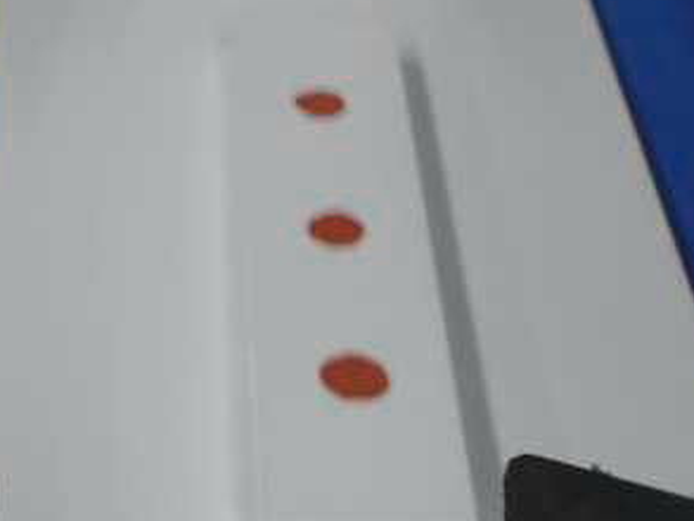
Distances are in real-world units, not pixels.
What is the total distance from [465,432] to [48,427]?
0.112m

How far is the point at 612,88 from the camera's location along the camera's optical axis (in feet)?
1.719

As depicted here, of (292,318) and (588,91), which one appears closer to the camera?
(292,318)

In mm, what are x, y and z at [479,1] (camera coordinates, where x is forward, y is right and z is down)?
(554, 46, -91)

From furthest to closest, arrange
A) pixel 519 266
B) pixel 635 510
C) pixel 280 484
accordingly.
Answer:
pixel 519 266
pixel 280 484
pixel 635 510

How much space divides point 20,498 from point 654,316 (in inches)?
7.42

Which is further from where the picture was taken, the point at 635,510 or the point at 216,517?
the point at 216,517

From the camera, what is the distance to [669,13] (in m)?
0.559

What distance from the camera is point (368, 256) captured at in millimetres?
433

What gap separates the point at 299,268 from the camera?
16.99 inches

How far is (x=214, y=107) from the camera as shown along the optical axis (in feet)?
1.648

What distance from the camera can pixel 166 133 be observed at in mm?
491

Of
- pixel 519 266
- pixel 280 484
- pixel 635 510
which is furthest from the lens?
pixel 519 266

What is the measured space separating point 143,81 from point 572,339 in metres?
0.168

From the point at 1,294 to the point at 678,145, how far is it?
0.222 metres

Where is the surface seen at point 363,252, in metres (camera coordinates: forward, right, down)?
(0.435, 0.005, -0.002)

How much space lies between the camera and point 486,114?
1.671 feet

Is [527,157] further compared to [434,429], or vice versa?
[527,157]

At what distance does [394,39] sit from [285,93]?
1.76 inches

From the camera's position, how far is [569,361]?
1.428 feet

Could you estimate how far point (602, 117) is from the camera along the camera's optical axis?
0.513m

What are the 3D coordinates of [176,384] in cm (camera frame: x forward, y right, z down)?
(41.8, -4.7, 3.4)

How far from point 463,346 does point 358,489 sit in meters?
0.073
